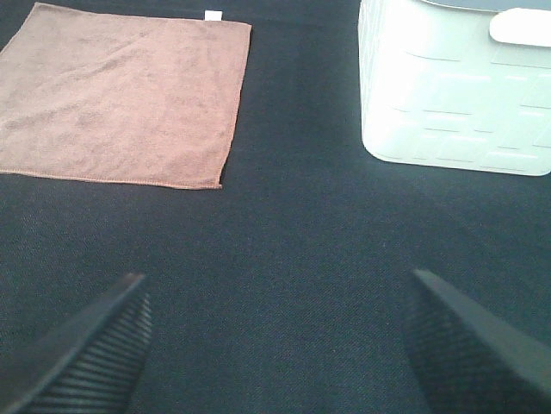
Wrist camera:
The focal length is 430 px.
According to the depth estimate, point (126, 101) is 20 in from the camera.
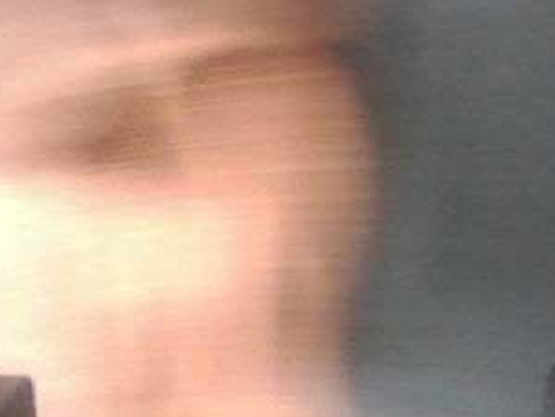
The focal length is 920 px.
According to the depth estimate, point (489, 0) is 7 in from the camera.
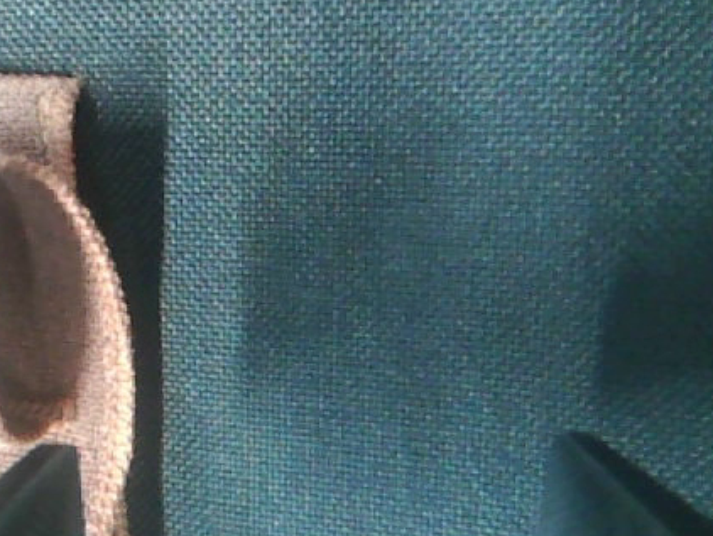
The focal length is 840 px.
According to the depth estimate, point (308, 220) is 6 in from the camera.
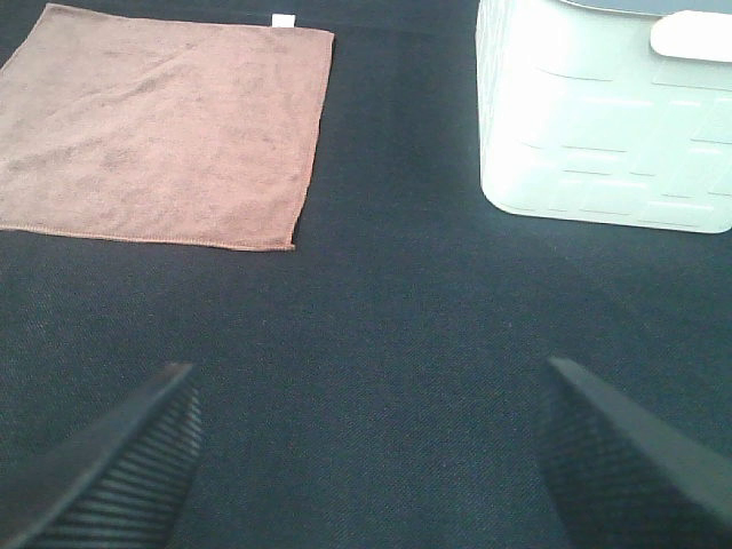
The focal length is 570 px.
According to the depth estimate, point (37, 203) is 18 in from the camera.
